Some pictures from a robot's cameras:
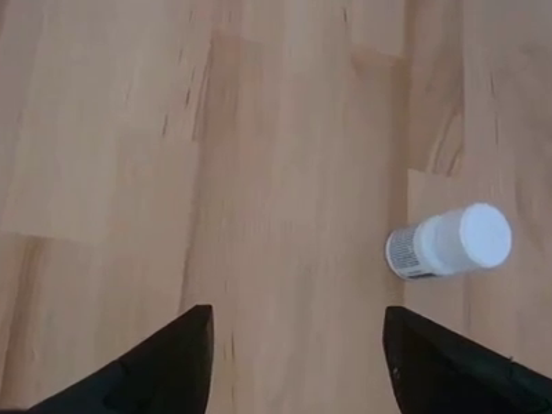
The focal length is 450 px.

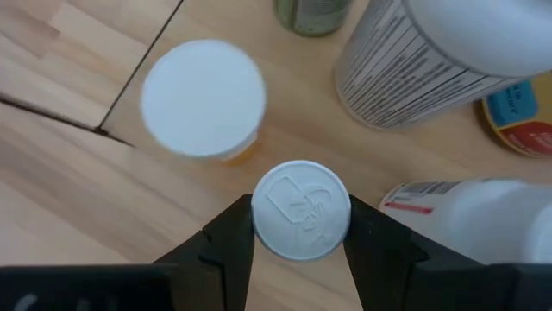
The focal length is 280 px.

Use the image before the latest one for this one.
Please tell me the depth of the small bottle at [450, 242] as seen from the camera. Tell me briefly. I'd say 9.1 inches.
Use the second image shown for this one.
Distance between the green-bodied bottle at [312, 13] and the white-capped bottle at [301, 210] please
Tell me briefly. I get 4.5 inches.
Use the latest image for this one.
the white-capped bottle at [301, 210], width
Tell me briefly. I'd estimate 1.3 inches.
